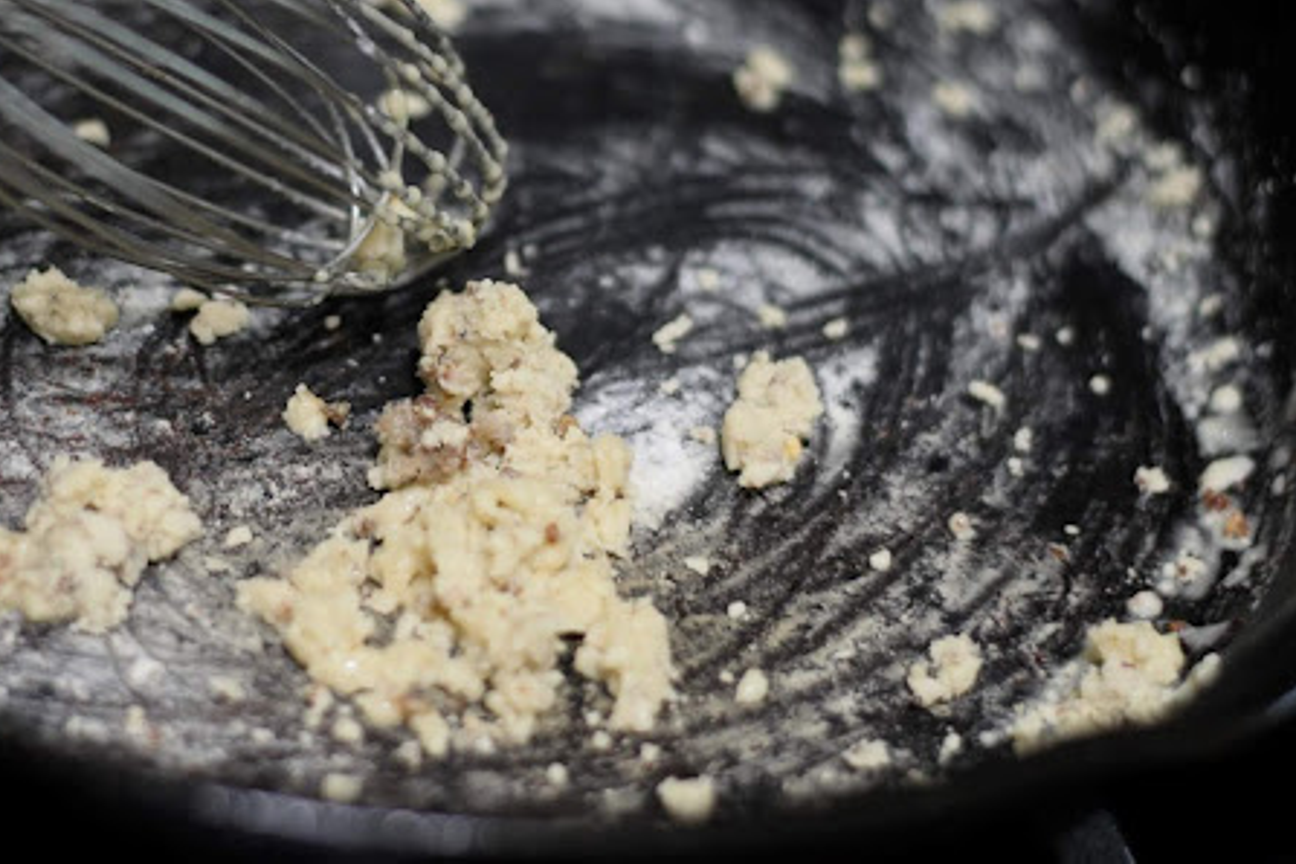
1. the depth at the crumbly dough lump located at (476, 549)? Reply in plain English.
The crumbly dough lump located at (476, 549) is at a depth of 41 cm.
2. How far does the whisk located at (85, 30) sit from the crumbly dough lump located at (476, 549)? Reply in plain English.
The crumbly dough lump located at (476, 549) and the whisk located at (85, 30) are 10 cm apart.
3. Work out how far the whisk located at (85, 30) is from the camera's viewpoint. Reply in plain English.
The distance between the lens and the whisk located at (85, 30) is 43 cm.
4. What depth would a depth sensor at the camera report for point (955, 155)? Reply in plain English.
From the look of it, point (955, 155) is 51 cm from the camera.
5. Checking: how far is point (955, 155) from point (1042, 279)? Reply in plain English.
The actual distance between point (955, 155) and point (1042, 279) is close to 3 cm.
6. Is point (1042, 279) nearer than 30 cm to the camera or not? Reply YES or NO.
NO
